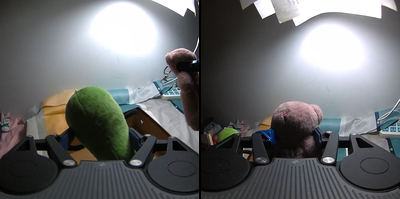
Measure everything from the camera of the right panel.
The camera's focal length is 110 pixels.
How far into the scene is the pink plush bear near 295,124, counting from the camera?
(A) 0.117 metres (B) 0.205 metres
A
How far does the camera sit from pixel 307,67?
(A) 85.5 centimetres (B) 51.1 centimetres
B
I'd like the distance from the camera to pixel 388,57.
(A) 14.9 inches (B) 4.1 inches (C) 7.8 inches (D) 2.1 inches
A
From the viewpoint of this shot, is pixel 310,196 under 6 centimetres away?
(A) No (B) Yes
B
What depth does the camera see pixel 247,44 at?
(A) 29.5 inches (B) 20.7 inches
B
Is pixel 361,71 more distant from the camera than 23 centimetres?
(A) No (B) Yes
B
